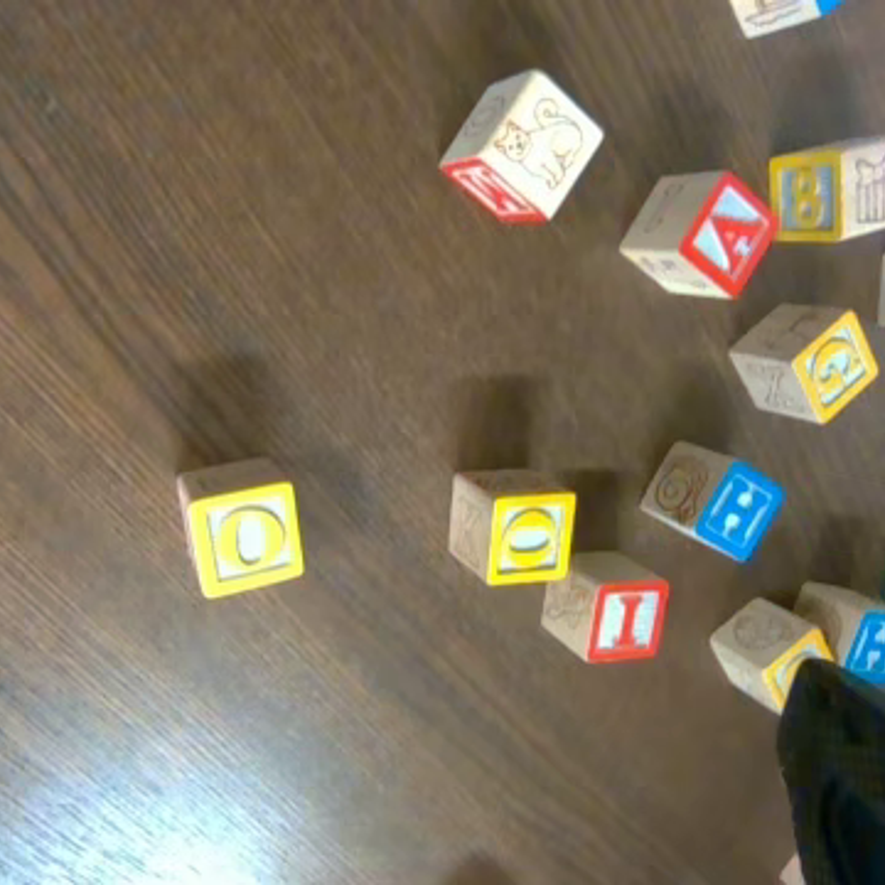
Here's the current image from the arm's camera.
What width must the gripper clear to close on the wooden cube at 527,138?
About 1.5 inches.
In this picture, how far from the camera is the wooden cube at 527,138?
Roughly 9.0 inches.
